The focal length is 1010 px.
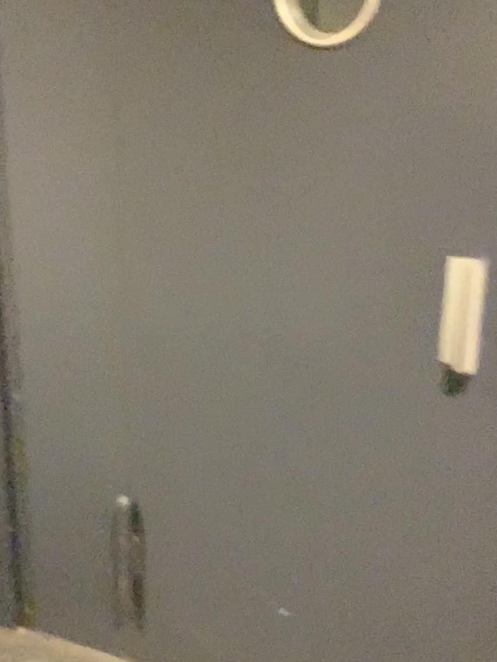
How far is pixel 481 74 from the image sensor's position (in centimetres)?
172

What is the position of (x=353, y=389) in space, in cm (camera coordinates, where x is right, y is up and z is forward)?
(21, -12, 199)

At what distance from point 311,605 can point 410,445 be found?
1.51 feet

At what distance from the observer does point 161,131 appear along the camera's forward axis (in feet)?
6.66

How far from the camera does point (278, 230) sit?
6.46ft

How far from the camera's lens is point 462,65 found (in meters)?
1.73

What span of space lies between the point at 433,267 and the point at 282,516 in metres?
0.64

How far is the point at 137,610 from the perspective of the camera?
7.89 feet

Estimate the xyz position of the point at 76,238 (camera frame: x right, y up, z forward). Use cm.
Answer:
(-37, 20, 219)

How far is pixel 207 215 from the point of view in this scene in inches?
80.0

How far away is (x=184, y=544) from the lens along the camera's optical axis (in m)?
2.29

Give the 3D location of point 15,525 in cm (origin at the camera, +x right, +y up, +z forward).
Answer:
(-58, -49, 251)

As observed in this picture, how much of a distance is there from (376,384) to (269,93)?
0.59 meters

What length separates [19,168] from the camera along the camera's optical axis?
2206mm

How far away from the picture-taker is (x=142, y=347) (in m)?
2.19
